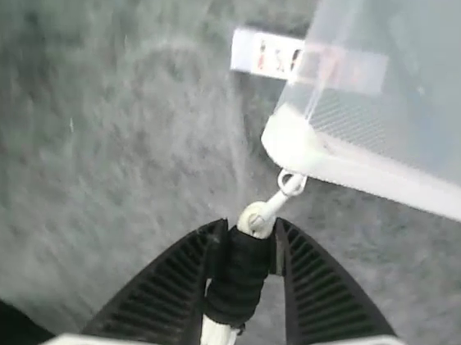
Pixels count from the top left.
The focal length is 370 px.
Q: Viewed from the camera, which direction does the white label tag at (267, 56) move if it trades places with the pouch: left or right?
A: right
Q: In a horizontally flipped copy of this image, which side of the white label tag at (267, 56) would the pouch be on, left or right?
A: left
